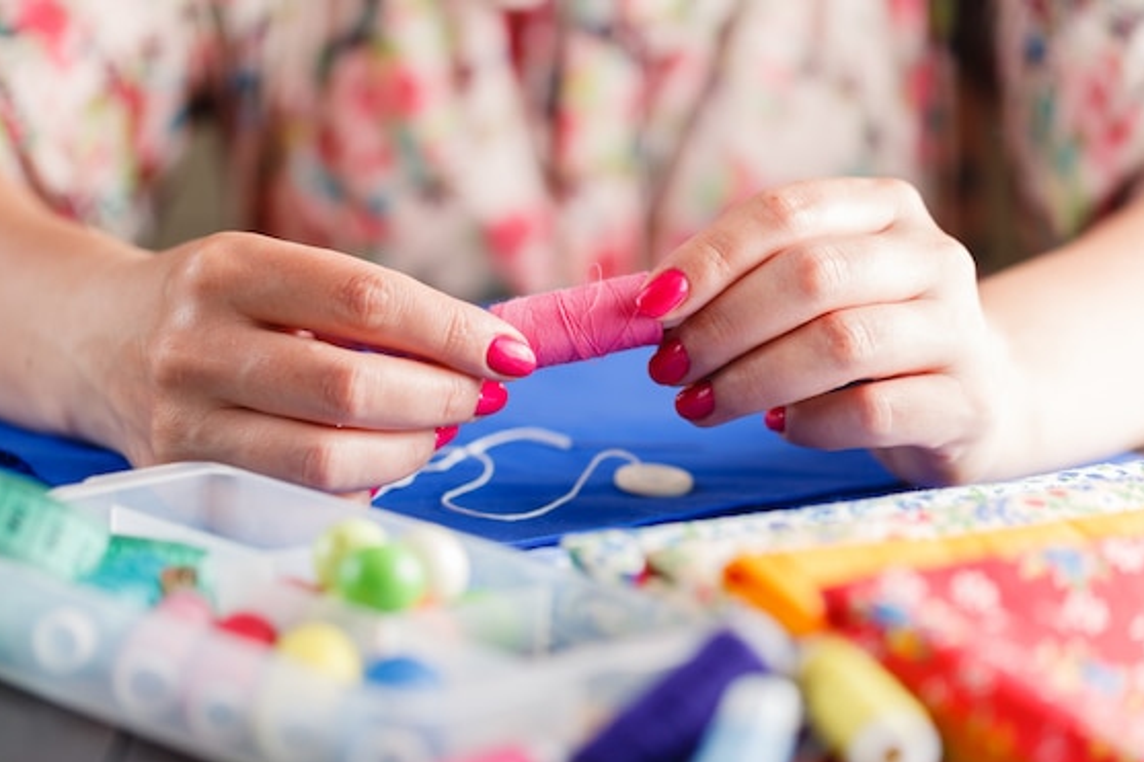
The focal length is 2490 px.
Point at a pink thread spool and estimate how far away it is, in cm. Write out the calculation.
Location: (582, 321)
Edge pixels: (493, 313), (658, 321)
Size in the image = sqrt((658 - 493)^2 + (321 - 313)^2) = 165 px
Physical size: about 5.5 cm
Distance from the camera = focal length * physical size / size in the image = 2490 * 5.5 / 165 = 83.0 cm
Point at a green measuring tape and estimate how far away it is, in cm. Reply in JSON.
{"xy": [17, 520], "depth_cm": 70.0}
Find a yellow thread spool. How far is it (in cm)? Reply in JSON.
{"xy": [867, 715], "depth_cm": 62.4}
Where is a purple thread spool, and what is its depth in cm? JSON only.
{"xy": [650, 738], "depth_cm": 61.1}
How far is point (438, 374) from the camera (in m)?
0.823
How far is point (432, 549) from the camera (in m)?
0.691
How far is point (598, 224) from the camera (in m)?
1.236
